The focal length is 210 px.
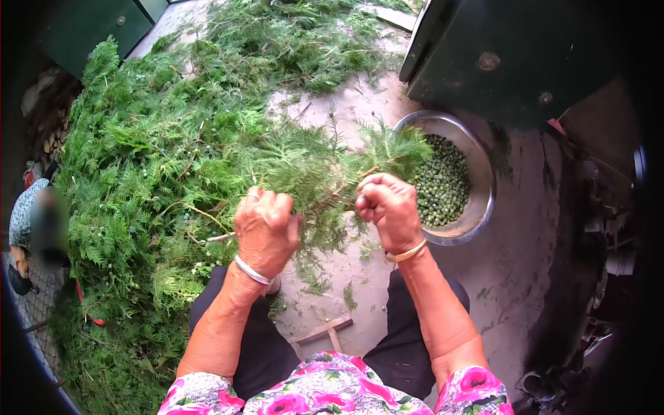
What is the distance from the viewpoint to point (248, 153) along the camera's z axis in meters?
0.648

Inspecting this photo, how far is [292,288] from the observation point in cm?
70.2

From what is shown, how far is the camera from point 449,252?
76.5 cm

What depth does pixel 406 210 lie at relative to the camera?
0.797 feet

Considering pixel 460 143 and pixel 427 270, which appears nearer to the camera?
pixel 427 270

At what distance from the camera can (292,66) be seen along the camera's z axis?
0.733m

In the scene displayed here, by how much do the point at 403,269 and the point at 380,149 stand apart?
0.658 ft

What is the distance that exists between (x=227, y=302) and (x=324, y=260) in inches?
20.25

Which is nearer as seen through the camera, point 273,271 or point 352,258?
point 273,271

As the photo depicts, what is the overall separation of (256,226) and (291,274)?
20.90 inches

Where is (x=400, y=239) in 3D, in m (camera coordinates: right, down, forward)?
(0.098, 0.051, 0.252)

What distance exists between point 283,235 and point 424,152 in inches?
12.26

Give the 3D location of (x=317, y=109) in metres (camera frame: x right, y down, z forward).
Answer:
(-0.019, -0.345, 0.772)

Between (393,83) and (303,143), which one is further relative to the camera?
(393,83)

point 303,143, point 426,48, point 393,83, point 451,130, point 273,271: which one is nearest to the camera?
point 273,271

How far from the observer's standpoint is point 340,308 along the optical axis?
69.3 cm

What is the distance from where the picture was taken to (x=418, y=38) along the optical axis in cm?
47.5

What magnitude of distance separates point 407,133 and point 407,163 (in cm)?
6.2

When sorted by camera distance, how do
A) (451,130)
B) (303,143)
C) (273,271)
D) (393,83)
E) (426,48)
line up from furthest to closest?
(393,83), (451,130), (426,48), (303,143), (273,271)

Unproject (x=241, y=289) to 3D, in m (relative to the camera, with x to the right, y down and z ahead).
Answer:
(-0.096, 0.107, 0.222)

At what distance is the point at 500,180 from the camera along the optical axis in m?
0.734

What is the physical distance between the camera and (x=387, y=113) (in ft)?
2.538

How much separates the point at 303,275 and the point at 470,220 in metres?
0.638
